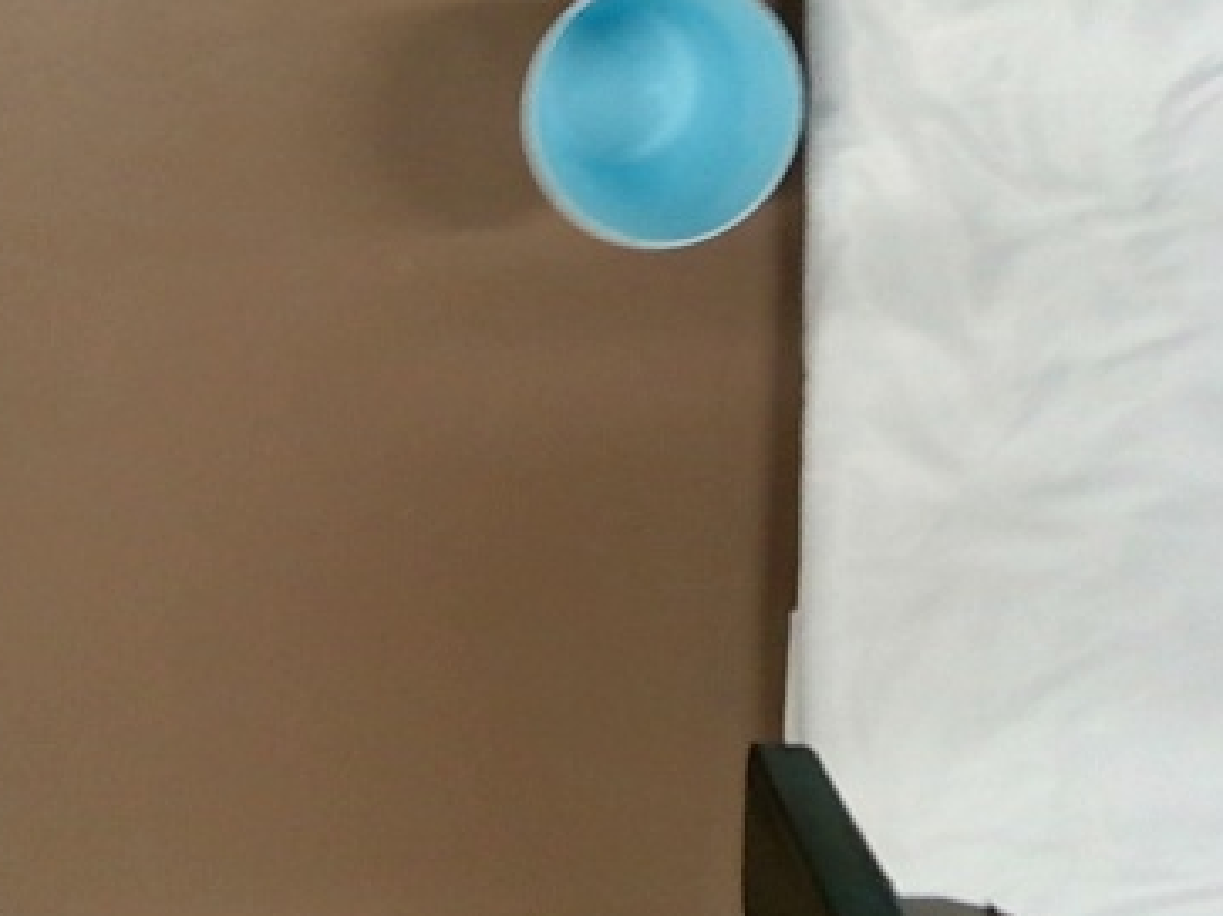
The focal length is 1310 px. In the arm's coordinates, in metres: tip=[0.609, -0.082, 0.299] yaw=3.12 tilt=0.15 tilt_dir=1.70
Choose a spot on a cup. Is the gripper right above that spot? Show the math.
Cup: pixel (662, 109)
Spot straight below the gripper: (395, 311)
Gap right in the image ≈ 0.092 m
Gap up in the image ≈ 0.069 m
Image right, in the arm's axes = (cos(yaw), sin(yaw)) = (cos(3.12), sin(3.12)) = (-1.000, 0.022)
Image up, in the arm's axes = (-sin(yaw), cos(yaw)) = (-0.022, -1.000)
Move = gap right × image right + gap up × image up = 0.092 × (-1.000, 0.022) + 0.069 × (-0.022, -1.000) = (-0.094, -0.067) m
Target = tip + move = (0.609, -0.082) + (-0.094, -0.067) = (0.515, -0.149) m
Distance to move = √((-0.094)² + (-0.067)²) = 0.115 m
Lined up (within 0.02 m)? 0.115 ≥ 0.02, so no
